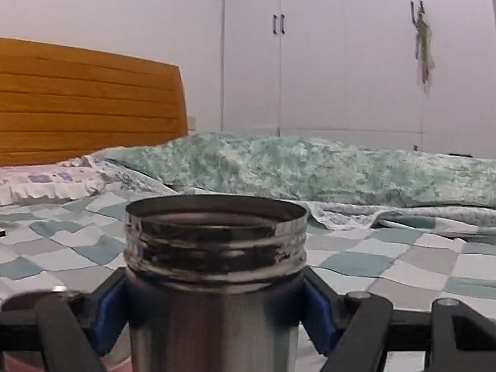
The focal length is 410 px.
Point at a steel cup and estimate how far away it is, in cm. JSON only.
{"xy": [215, 294], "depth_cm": 10.4}
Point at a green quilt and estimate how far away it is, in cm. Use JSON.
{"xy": [407, 173], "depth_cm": 92.8}
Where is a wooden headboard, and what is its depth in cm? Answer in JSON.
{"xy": [10, 107], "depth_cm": 142.3}
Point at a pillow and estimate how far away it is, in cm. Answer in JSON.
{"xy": [21, 186], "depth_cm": 105.9}
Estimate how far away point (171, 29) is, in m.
2.211
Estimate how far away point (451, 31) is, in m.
1.720
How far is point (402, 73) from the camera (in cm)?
190.7
